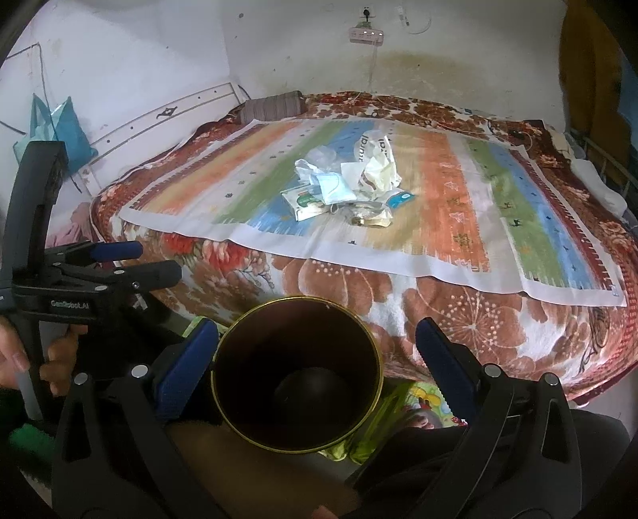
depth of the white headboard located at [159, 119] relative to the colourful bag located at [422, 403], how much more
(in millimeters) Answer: Roughly 530 millimeters
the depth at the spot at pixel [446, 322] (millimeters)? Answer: Roughly 313 millimeters
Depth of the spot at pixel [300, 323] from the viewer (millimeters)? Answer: Roughly 432 millimeters
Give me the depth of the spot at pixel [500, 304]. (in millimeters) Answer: Roughly 285 millimeters
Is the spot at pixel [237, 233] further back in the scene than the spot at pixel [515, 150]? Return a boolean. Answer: False
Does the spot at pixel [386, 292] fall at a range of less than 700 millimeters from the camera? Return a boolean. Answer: True
